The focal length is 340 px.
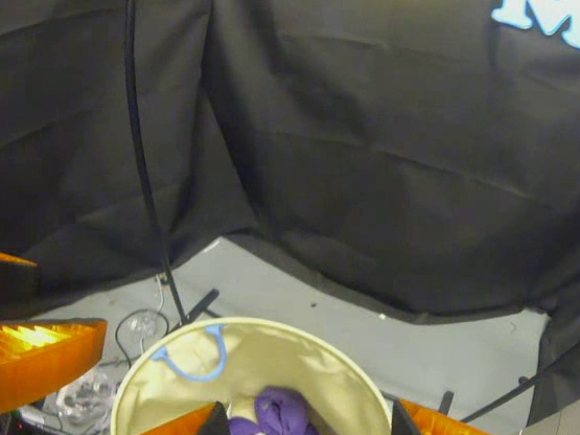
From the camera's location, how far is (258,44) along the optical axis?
0.887 meters

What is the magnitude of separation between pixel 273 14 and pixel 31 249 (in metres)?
1.013

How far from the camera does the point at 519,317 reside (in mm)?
993

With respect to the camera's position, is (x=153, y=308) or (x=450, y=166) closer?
(x=450, y=166)

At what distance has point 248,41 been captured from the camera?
35.06 inches

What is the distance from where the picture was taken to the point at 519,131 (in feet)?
2.362

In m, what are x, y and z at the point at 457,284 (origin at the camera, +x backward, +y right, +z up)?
(-1.007, 0.560, -0.245)

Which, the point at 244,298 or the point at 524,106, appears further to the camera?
the point at 244,298

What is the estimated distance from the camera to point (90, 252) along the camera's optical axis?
916 millimetres

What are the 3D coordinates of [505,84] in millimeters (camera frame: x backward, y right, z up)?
(-683, 543, 418)

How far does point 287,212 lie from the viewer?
3.626 ft

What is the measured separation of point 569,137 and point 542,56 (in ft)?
0.851

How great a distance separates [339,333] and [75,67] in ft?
3.834

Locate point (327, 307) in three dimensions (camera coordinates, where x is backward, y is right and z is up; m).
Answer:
(-1.083, 0.125, -0.342)

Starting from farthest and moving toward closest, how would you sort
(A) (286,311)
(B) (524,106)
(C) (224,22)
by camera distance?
(A) (286,311) → (C) (224,22) → (B) (524,106)

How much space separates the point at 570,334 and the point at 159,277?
150.7 cm

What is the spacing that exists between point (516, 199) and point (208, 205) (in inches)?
39.82

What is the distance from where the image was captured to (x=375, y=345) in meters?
0.958

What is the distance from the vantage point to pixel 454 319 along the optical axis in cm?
102.3

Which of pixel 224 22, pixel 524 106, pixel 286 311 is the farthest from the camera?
pixel 286 311

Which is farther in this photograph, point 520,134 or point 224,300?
point 224,300

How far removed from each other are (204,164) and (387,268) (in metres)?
0.733

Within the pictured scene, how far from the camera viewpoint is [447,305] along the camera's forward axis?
1.060 meters
